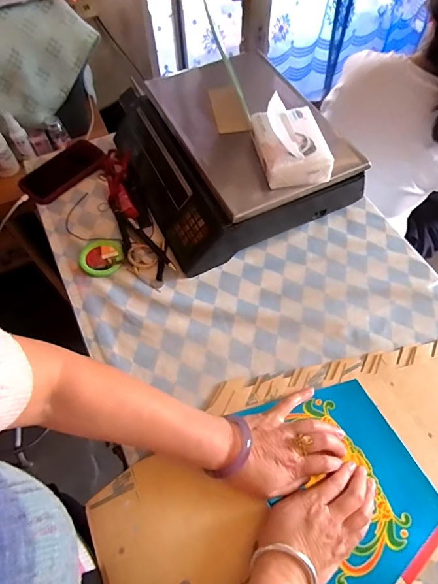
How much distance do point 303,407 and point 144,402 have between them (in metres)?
0.212

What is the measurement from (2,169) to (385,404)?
0.923 metres

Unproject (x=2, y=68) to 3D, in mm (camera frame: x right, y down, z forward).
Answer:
(-445, -460, 785)

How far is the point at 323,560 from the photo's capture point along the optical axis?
1.264 feet

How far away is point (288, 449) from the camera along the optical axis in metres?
0.430

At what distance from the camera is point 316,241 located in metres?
0.625

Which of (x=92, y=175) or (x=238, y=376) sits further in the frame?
(x=92, y=175)

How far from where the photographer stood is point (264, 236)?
59.6 centimetres

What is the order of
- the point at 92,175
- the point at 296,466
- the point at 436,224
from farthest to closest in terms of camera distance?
the point at 436,224 → the point at 92,175 → the point at 296,466

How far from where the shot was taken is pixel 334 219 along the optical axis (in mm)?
648

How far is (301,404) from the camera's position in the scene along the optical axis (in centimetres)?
49.0

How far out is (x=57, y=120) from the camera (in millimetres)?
878

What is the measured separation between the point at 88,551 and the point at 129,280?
0.351 meters

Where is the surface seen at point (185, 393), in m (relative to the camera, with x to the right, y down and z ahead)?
(-0.045, 0.135, 0.506)

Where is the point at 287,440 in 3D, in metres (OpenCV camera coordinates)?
(0.078, 0.170, 0.436)

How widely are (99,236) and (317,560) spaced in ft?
1.757

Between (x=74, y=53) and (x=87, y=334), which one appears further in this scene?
(x=74, y=53)

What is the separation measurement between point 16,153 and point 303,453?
90.1cm

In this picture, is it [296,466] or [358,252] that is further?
[358,252]

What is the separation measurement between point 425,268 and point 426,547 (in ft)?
1.255

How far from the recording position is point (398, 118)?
2.630 feet

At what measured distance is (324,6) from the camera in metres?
1.673

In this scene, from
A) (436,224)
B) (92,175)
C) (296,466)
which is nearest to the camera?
(296,466)
